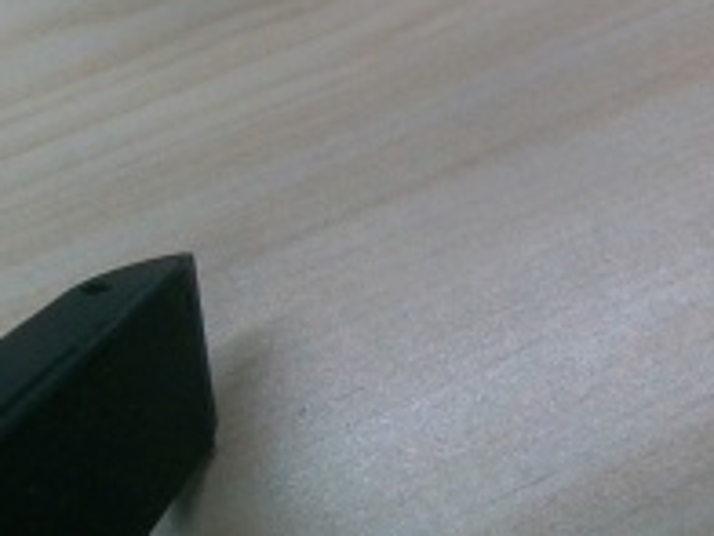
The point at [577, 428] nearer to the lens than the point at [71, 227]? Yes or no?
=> yes
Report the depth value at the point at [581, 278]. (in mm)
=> 103 mm
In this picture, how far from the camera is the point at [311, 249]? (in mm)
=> 110 mm
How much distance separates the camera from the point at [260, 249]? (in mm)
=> 111 mm
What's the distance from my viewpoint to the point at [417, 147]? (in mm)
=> 114 mm
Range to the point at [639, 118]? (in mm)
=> 111 mm
